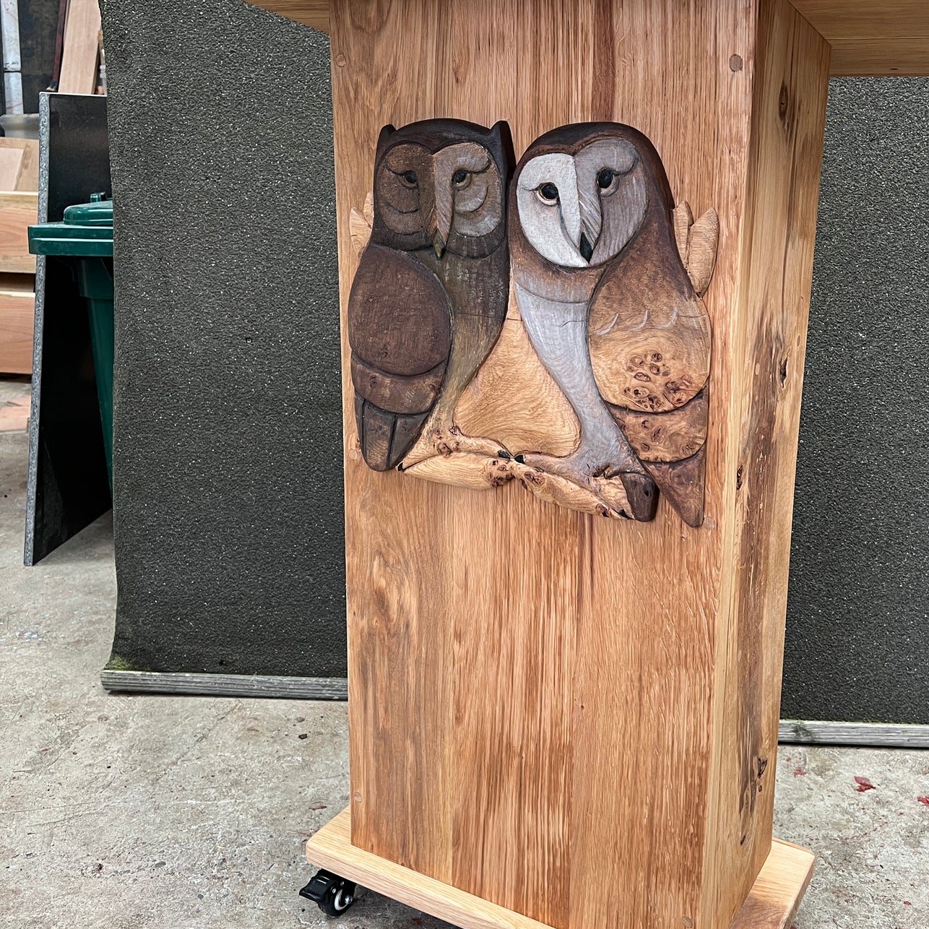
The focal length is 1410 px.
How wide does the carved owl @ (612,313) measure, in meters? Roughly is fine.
0.2 m
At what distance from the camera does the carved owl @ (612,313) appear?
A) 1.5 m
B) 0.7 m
A
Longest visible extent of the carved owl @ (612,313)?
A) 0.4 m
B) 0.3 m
A
